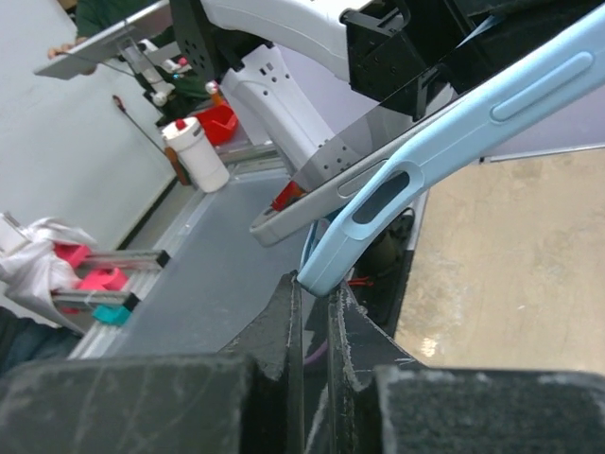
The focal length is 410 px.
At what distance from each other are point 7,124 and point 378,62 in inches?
102.38

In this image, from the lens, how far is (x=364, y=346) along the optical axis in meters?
0.080

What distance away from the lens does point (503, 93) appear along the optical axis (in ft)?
0.242

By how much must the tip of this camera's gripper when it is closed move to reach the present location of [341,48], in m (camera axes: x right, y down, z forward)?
(0.023, -0.157, 0.148)

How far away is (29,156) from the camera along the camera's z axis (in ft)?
7.662

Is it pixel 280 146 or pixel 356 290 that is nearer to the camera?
pixel 280 146

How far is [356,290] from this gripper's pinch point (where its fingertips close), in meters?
0.432

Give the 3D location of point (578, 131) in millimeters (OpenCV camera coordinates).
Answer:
(441, -152, 633)

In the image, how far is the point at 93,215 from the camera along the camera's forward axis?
2.634 metres

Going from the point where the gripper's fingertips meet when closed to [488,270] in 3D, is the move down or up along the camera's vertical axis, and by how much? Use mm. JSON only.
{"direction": "down", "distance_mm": 28}

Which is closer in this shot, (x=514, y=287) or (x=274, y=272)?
(x=514, y=287)

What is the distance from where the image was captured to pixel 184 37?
435mm

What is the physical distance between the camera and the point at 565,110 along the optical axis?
2.028 feet

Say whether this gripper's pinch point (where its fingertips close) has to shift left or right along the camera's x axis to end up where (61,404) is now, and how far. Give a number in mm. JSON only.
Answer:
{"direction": "left", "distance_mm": 24}

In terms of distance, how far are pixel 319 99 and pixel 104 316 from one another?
56.9 cm

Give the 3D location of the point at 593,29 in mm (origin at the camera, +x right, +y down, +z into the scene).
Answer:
(48, -32, 65)

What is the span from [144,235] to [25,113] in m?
0.971

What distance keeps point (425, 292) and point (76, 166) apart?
2584mm

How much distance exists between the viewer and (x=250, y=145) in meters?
1.196

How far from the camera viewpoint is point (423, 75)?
0.248m

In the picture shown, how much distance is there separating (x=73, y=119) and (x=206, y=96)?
1499 mm

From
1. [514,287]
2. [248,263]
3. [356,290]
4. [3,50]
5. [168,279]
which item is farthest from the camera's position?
[3,50]

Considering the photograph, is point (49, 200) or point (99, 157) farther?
point (99, 157)

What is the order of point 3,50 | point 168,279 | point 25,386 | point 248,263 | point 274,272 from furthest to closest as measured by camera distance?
1. point 3,50
2. point 168,279
3. point 248,263
4. point 274,272
5. point 25,386

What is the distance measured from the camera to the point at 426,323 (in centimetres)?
49.8

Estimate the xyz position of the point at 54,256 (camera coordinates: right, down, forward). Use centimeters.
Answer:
(-54.7, 6.6, 92.5)

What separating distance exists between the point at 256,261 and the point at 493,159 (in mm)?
446
